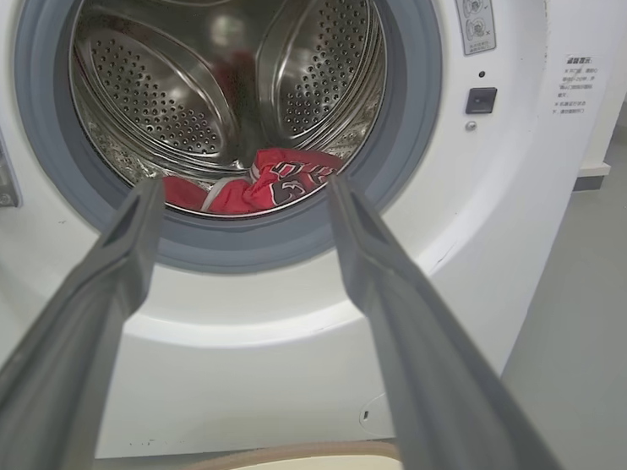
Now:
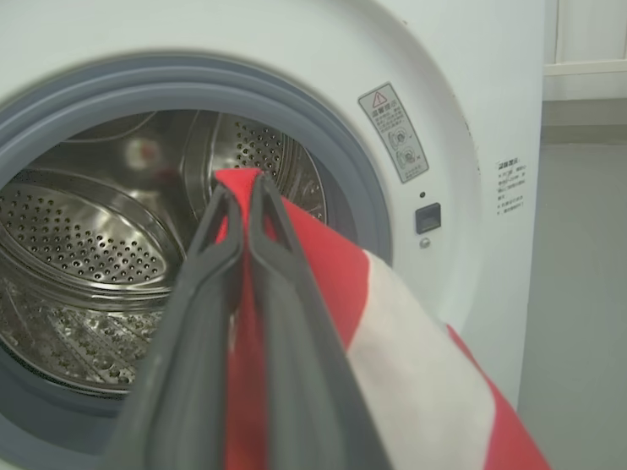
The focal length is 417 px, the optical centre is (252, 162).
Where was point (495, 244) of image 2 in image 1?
[542, 148]
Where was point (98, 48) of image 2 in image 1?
out of view
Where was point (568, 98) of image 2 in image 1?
out of view
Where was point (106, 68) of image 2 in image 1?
out of view
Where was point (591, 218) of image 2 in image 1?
out of view
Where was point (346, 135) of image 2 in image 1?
out of view
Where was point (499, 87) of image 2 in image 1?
out of view
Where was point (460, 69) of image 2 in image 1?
out of view
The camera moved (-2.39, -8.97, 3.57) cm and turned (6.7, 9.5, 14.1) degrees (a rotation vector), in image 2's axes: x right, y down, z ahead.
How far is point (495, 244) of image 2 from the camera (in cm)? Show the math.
Match in image 1: (542, 148)
Lens distortion: too large to triangulate
Estimated depth ≈ 33.9 cm
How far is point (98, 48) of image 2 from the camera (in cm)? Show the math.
Match in image 1: out of view, so can't triangulate
Estimated depth ≈ 22.7 cm
